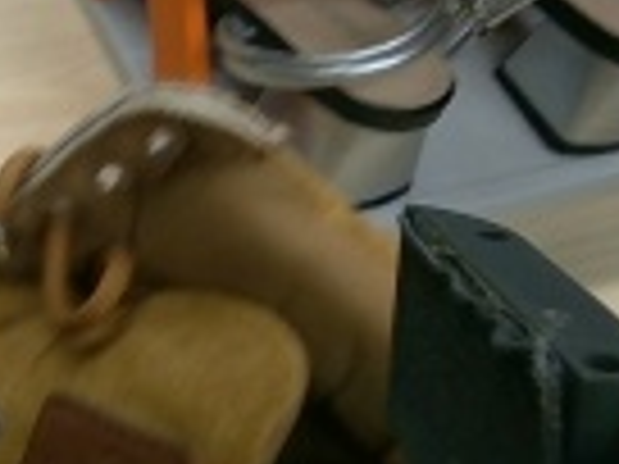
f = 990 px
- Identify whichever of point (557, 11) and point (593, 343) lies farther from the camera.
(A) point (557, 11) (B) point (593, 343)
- A
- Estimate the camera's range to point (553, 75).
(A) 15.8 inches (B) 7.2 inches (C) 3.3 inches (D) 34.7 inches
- A
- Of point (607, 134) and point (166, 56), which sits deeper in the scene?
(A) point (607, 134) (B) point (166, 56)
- A
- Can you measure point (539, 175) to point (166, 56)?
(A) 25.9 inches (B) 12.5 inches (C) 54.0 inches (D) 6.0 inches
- D
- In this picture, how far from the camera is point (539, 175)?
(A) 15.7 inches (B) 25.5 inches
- A
